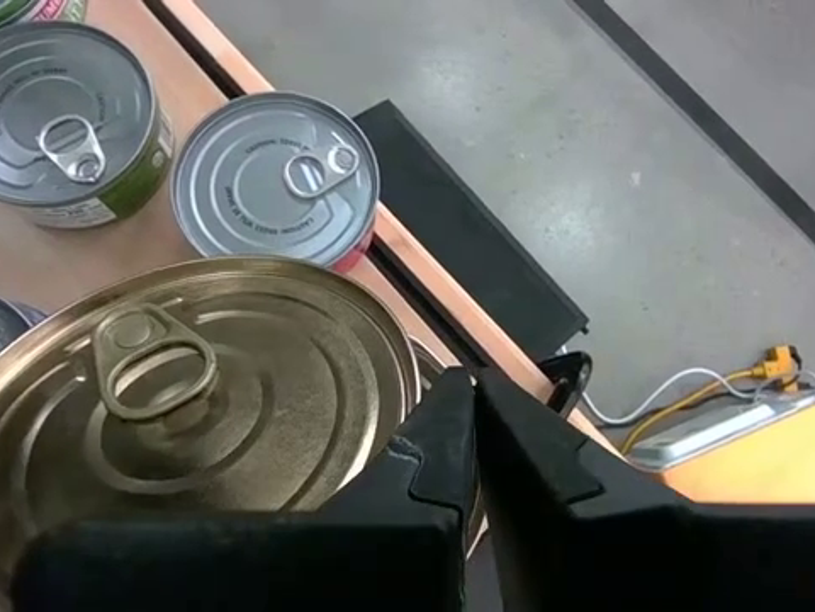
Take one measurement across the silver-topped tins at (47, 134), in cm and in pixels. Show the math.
Real span ≈ 8.0 cm
Opposite edges: (13, 203), (101, 30)
Apparent span = sqrt((101 - 13)^2 + (203 - 30)^2) = 194 px
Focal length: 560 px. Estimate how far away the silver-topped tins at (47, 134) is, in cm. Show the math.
Depth = focal length * real span / apparent span = 560 * 8.0 / 194 = 23.1 cm
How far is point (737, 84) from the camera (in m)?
1.32
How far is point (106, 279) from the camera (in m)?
0.24
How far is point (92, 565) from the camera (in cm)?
3.5
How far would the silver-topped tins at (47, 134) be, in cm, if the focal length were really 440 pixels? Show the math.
Depth = focal length * real span / apparent span = 440 * 8.0 / 194 = 18.1 cm
